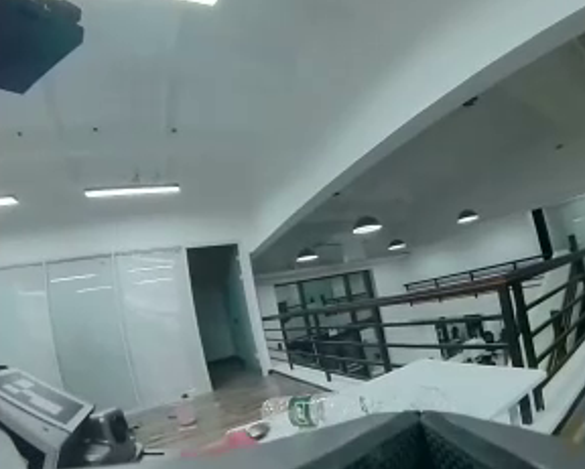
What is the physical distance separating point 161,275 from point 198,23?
3.62 meters

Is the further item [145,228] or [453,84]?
[145,228]

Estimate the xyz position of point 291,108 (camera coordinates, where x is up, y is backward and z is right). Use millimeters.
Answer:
(1455, -3597, -71)

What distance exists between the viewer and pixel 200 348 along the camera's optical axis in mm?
5027

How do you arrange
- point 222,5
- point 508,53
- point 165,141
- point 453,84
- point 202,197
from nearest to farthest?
point 508,53, point 453,84, point 222,5, point 165,141, point 202,197

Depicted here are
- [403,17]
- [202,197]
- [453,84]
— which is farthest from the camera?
[202,197]

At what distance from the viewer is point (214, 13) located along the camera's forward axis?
2530mm

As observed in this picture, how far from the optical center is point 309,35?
2781 millimetres

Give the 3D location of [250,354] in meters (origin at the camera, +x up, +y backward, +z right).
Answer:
(-2.032, -5.357, -0.798)

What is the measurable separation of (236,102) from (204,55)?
822 millimetres

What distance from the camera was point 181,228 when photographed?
5173 mm

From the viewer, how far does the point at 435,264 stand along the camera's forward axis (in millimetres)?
6059

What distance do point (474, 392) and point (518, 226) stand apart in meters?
5.54

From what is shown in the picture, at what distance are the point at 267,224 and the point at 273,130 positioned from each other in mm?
1275

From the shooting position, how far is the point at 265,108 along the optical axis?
394.4 cm

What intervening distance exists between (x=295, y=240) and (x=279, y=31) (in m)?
4.48

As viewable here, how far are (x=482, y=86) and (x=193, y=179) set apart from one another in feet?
15.27

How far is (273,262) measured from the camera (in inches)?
261.24

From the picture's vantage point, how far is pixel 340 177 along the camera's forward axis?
274.5 centimetres

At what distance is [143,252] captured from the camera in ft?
16.41

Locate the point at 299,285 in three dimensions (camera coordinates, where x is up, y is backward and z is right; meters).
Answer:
(-1.056, -6.564, 0.124)

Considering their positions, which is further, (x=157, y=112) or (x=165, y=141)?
(x=165, y=141)

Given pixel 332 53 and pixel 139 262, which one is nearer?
pixel 332 53
